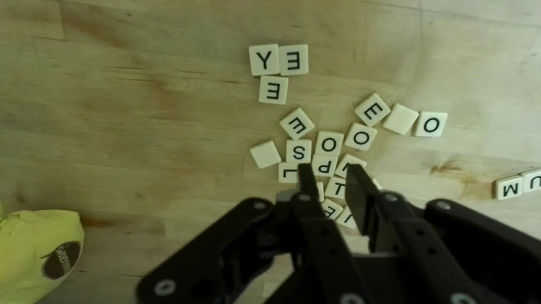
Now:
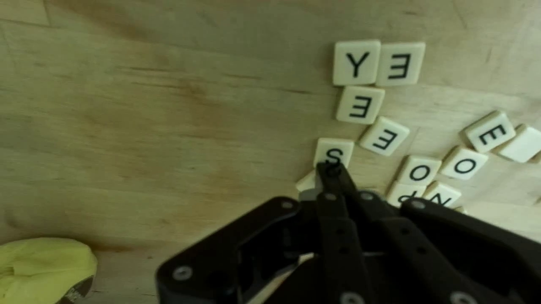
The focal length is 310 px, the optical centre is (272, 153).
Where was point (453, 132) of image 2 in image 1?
[346, 111]
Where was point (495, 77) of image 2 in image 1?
[363, 68]
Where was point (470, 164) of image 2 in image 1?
[364, 136]
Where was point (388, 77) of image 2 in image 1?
[287, 69]
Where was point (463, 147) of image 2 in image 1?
[355, 122]
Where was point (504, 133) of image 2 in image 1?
[381, 109]
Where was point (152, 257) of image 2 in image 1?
[131, 232]
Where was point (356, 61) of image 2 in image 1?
[264, 57]
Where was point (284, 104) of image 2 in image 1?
[222, 92]
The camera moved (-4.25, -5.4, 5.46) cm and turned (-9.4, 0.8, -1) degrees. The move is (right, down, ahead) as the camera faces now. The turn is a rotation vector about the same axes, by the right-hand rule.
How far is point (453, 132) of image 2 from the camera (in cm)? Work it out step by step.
Same point in image 1: (346, 111)
Lens distortion: small
With the camera's turn undone = (346, 111) rotated by (9.4, -0.8, 1) degrees = (345, 59)
Disparity in x = 345 - 453 = -108 px
Pixels from centre = 345 - 272 = 73 px
Depth = (focal length * move right - pixels from centre * move ahead) / disparity = (310 * (-4.25) - 73 * 5.46) / (-108) = (-1317.5 - 398.58) / (-108) = -1716.08 / (-108) = 15.9 cm
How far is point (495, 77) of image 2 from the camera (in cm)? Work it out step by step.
Same point in image 1: (363, 68)
Lens distortion: small
With the camera's turn undone = (363, 68) rotated by (9.4, -0.8, 1) degrees = (366, 12)
Disparity in x = 366 - 495 = -129 px
Pixels from centre = 366 - 272 = 94 px
Depth = (focal length * move right - pixels from centre * move ahead) / disparity = (310 * (-4.25) - 94 * 5.46) / (-129) = (-1317.5 - 513.24) / (-129) = -1830.74 / (-129) = 14.2 cm
